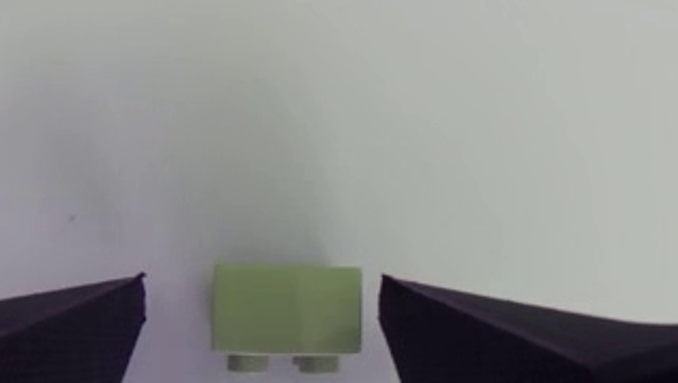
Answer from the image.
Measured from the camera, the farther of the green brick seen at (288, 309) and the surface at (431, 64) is the surface at (431, 64).
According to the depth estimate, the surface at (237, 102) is 143 millimetres from the camera.
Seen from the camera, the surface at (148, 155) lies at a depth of 133 millimetres.
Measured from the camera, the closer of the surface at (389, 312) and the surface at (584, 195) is the surface at (389, 312).
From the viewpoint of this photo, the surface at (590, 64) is 175 millimetres away.
